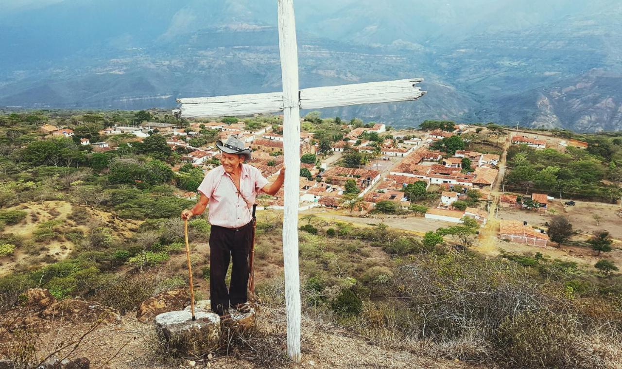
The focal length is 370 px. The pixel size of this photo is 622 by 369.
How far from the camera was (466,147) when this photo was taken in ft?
140

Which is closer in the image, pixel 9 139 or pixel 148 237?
pixel 148 237

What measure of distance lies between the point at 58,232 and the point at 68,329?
431 inches

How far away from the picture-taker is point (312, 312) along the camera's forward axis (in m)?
5.04

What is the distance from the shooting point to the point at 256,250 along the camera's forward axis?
42.3 feet

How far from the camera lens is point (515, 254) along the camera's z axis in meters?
17.7

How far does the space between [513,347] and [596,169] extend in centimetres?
3657

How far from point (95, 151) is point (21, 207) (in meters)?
17.6

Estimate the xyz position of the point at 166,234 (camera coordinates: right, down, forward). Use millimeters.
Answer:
(-5249, 1823, 13547)

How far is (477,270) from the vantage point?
520 cm

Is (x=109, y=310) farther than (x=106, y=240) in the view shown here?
No

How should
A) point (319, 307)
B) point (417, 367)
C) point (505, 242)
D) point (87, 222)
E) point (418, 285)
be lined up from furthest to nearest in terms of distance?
point (505, 242) → point (87, 222) → point (319, 307) → point (418, 285) → point (417, 367)

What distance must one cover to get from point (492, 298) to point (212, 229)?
11.0 feet

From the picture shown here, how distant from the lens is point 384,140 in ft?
154

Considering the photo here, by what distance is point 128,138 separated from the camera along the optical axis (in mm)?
36406

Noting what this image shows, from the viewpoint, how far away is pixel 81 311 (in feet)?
14.5

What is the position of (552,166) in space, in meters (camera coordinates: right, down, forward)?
(22.04, -1.68, 33.91)

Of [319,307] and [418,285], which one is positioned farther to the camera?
[319,307]

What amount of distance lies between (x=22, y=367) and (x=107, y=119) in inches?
2053

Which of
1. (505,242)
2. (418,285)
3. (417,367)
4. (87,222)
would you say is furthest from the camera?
(505,242)

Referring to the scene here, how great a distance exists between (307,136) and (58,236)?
34.9 m

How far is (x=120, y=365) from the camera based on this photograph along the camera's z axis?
311cm

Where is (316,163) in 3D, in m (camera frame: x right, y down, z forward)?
(0.56, -2.15, 37.41)
